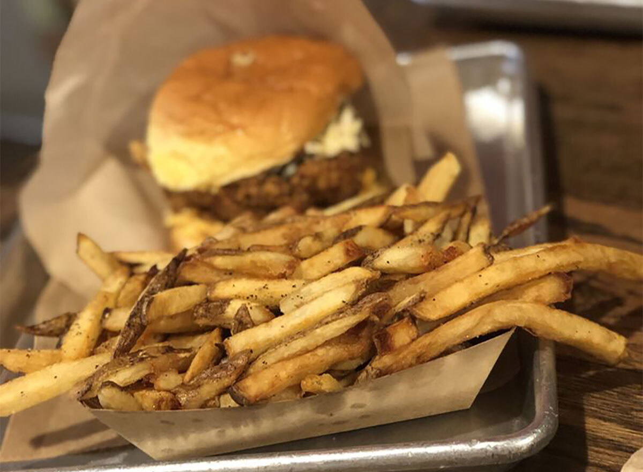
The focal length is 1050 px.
**How long do you think the skin-on fry at 497,322 is?**
My estimate is 0.091 m.

**Looking at the picture, what's the actual width of the skin-on fry at 497,322?**
My estimate is 0.009 m.

**Please tell me the depth of the fried chicken patty as seen from the camera.**
Depth: 0.497 m.

**So how long's the toasted bun at 245,109?**
Somewhere around 0.109 m.

